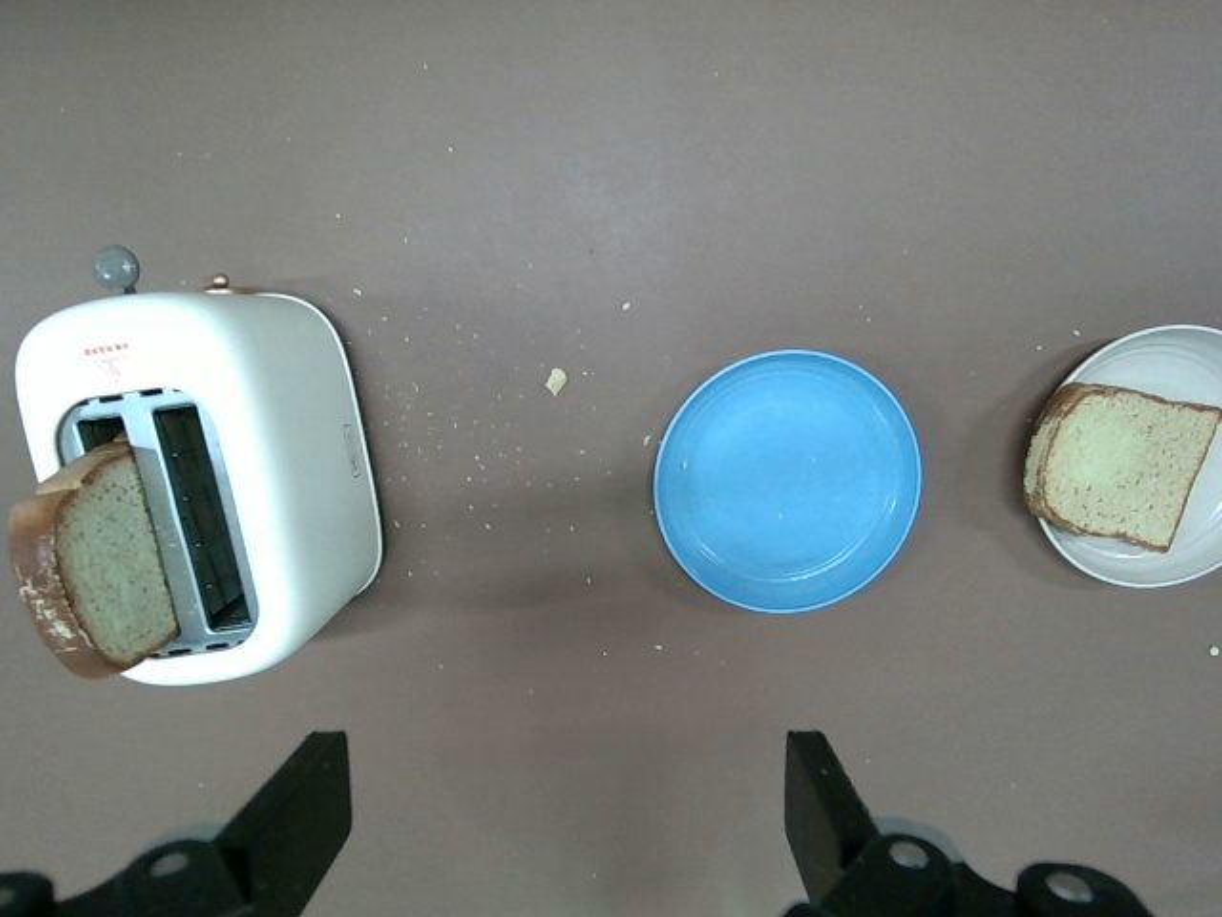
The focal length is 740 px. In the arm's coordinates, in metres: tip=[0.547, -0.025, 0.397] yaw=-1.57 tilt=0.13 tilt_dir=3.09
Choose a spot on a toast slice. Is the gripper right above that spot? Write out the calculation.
Toast slice: at (83, 539)
Where the gripper would land: (606, 434)
Error right in the picture: about -0.249 m
Error up in the picture: about -0.009 m
Picture right, in the arm's axes = (cos(yaw), sin(yaw)) = (cos(-1.57), sin(-1.57)) = (0.001, -1.000)
Picture up, in the arm's axes = (-sin(yaw), cos(yaw)) = (1.000, 0.001)
Move = error right * picture right + error up * picture up = -0.249 * (0.001, -1.000) + (-0.009) * (1.000, 0.001) = (-0.009, 0.249) m
New position = tip + move = (0.547, -0.025) + (-0.009, 0.249) = (0.538, 0.224) m
Length of the move = sqrt((-0.009)^2 + 0.249^2) = 0.249 m
Lined up (within 0.02 m)? 0.249 >= 0.02, so no
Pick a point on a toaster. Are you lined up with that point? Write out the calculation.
Toaster: at (226, 386)
Where the gripper would land: (606, 434)
Error right in the picture: about -0.199 m
Error up in the picture: about 0.058 m
Picture right, in the arm's axes = (cos(yaw), sin(yaw)) = (cos(-1.57), sin(-1.57)) = (0.001, -1.000)
Picture up, in the arm's axes = (-sin(yaw), cos(yaw)) = (1.000, 0.001)
Move = error right * picture right + error up * picture up = -0.199 * (0.001, -1.000) + 0.058 * (1.000, 0.001) = (0.058, 0.199) m
New position = tip + move = (0.547, -0.025) + (0.058, 0.199) = (0.605, 0.174) m
Length of the move = sqrt(0.058^2 + 0.199^2) = 0.207 m
Lined up (within 0.02 m)? 0.207 >= 0.02, so no
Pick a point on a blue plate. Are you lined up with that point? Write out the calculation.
Blue plate: at (787, 476)
Where the gripper would land: (606, 434)
Error right in the picture: about 0.138 m
Error up in the picture: about -0.034 m
Picture right, in the arm's axes = (cos(yaw), sin(yaw)) = (cos(-1.57), sin(-1.57)) = (0.001, -1.000)
Picture up, in the arm's axes = (-sin(yaw), cos(yaw)) = (1.000, 0.001)
Move = error right * picture right + error up * picture up = 0.138 * (0.001, -1.000) + (-0.034) * (1.000, 0.001) = (-0.034, -0.138) m
New position = tip + move = (0.547, -0.025) + (-0.034, -0.138) = (0.513, -0.163) m
Length of the move = sqrt((-0.034)^2 + (-0.138)^2) = 0.142 m
Lined up (within 0.02 m)? 0.142 >= 0.02, so no
